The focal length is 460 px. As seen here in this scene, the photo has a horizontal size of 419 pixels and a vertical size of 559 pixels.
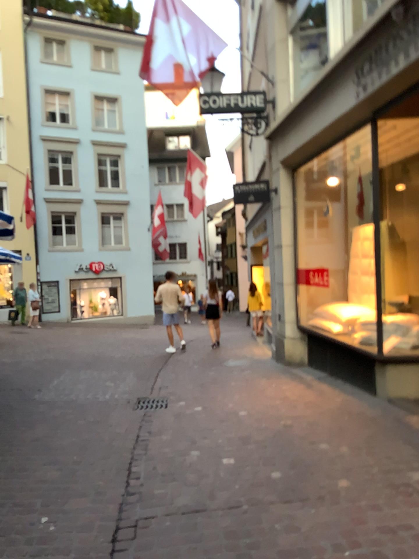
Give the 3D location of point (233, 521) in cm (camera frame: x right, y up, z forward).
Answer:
(14, -137, 252)

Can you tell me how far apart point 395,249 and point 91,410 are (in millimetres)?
3469

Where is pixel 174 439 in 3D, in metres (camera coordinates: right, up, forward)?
(-0.28, -1.39, 3.85)

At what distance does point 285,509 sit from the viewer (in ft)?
8.63

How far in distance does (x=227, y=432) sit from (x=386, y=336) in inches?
75.2

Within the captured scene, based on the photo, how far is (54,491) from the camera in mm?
2992

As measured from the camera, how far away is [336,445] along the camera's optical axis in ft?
11.4

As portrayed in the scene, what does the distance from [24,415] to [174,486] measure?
2.19 m

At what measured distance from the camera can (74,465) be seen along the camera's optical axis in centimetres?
339

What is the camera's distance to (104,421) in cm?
434

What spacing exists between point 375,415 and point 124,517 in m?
2.42

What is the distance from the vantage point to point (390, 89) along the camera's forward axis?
388 centimetres

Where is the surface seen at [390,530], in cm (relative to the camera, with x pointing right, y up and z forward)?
(93, -131, 234)

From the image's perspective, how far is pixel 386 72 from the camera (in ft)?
12.6

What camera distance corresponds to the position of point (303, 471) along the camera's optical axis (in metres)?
3.08

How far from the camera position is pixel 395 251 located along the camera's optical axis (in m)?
4.61
